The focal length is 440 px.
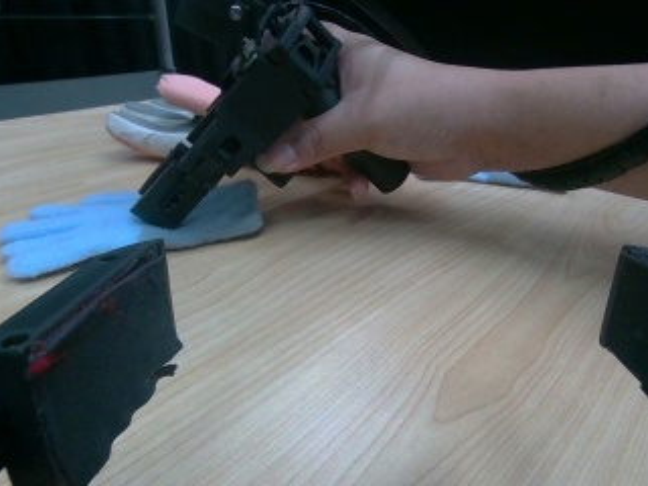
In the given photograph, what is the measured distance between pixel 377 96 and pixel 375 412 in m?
0.149

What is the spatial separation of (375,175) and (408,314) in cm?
9.5

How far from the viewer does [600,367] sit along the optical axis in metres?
0.176

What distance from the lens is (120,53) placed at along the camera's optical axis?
3.228ft

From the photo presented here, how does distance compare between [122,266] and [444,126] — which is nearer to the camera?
[122,266]

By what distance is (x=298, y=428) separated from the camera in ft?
0.492

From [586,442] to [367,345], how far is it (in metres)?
0.086

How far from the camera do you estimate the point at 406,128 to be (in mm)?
223

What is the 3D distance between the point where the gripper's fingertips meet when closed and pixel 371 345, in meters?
0.081

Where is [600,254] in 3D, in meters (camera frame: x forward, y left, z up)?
(0.254, -0.166, -0.007)

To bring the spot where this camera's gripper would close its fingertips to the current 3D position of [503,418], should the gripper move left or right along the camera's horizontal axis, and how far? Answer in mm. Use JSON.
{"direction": "right", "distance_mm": 49}

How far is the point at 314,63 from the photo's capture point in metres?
0.205

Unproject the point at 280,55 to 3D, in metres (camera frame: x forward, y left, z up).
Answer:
(0.195, 0.019, 0.083)

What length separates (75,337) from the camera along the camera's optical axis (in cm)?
6.7

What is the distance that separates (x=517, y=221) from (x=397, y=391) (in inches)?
6.84

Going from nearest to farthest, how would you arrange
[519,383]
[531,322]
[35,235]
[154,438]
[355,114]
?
1. [154,438]
2. [519,383]
3. [531,322]
4. [355,114]
5. [35,235]

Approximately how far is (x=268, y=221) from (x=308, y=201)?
1.52 inches

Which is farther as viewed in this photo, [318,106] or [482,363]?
[318,106]

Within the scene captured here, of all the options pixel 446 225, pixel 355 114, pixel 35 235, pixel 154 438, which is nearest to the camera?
pixel 154 438

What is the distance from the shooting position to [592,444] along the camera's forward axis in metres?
0.146

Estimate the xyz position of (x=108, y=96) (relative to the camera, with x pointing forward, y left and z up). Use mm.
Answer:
(822, 393, 269)

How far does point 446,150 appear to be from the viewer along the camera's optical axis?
23.1 centimetres

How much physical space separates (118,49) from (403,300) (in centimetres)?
101.4

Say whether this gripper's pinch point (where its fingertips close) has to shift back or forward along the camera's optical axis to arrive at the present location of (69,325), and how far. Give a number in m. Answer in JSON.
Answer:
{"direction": "back", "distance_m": 0.047}

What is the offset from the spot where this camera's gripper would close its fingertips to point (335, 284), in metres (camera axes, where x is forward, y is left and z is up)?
(0.108, 0.010, -0.013)

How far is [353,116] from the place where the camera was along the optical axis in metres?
0.220

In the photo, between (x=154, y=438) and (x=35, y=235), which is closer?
(x=154, y=438)
